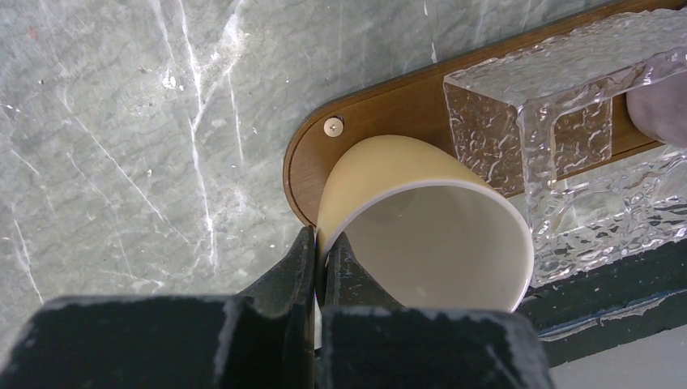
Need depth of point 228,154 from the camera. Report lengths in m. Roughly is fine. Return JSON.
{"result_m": 0.23}
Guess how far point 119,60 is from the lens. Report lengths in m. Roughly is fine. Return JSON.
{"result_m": 0.20}
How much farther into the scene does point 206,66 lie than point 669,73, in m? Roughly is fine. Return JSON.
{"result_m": 0.08}
